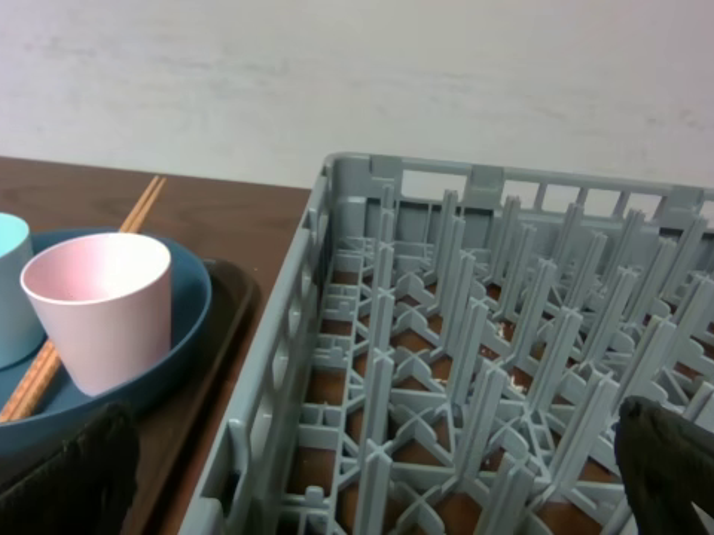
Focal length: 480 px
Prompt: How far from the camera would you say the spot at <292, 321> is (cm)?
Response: Approximately 26.7 cm.

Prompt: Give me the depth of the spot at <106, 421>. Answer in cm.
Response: Approximately 8.8 cm.

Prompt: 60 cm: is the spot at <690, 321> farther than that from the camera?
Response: No.

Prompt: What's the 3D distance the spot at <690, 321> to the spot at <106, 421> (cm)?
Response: Approximately 38.8 cm.

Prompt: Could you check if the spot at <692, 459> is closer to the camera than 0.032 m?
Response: No.

